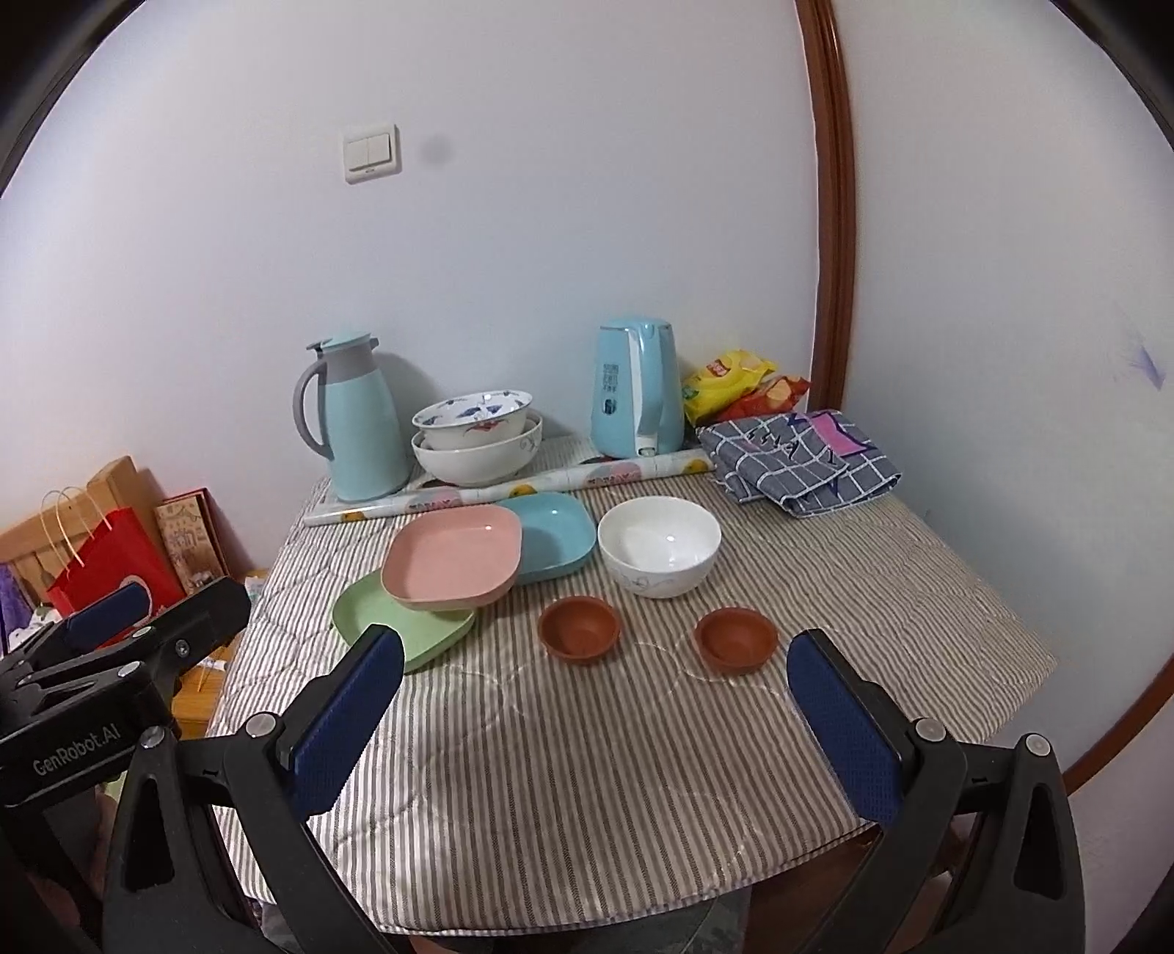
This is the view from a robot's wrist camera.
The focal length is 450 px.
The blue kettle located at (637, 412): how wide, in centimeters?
Something like 12.6 centimeters.

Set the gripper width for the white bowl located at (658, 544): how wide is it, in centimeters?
Somewhere near 11.9 centimeters.

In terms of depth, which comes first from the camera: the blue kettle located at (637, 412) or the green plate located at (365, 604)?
The green plate, it seems.

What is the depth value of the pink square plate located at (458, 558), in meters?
The depth is 0.454 meters.

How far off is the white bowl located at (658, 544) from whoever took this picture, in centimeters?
I'd estimate 48.7 centimeters.

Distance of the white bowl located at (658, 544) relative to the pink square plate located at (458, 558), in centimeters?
It comes to 21.4 centimeters.

